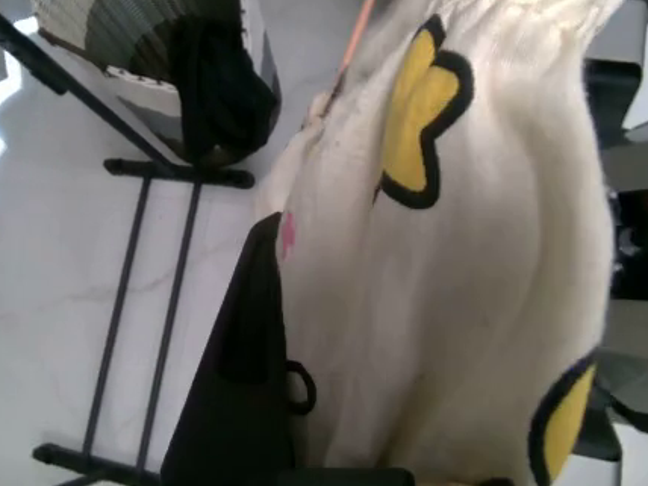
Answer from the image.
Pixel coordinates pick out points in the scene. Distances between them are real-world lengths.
Measured point to point, the point at (11, 445) and the point at (221, 261) are 650 mm apart.
Between the point at (633, 102) and the point at (24, 383), the nearer to the camera turns out to be the point at (633, 102).
The distance from the camera to the point at (221, 261) is 1124 mm.
